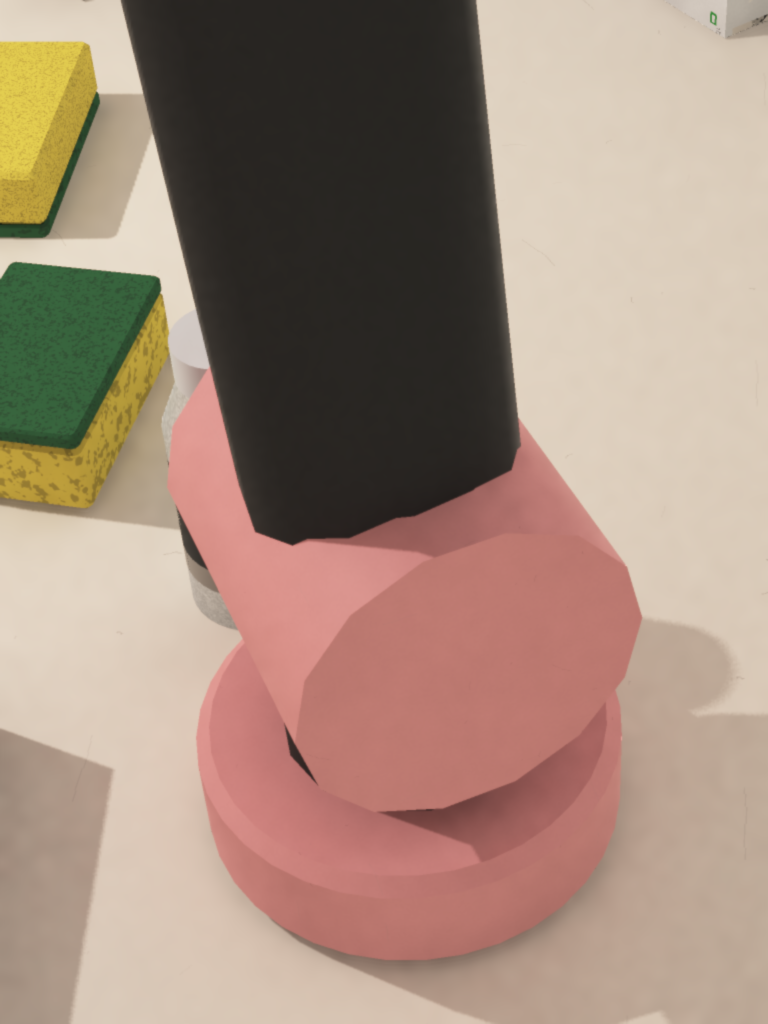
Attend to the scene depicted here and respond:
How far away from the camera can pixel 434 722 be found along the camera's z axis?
17.95 inches

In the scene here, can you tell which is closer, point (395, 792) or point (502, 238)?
point (395, 792)

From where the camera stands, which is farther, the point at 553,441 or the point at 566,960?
the point at 553,441

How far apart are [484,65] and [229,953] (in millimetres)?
445

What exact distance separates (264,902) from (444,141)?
0.745ft

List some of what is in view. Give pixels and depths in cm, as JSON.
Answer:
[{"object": "sponge", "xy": [73, 375], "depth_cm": 64.2}]

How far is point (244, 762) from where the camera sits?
1.695ft

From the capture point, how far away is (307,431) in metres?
0.41

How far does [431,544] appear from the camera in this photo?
1.388 ft

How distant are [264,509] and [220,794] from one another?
102mm

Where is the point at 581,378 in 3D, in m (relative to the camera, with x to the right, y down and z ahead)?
(0.068, -0.046, 0.676)

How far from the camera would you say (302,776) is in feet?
1.68

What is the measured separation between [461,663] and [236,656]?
11.5cm

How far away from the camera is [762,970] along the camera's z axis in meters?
0.50

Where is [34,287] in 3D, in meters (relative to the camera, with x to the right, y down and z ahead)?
(-0.121, -0.078, 0.679)

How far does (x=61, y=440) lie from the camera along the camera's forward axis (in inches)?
24.47

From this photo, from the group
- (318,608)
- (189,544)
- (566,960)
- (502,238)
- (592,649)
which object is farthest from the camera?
(502,238)

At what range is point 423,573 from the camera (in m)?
0.42
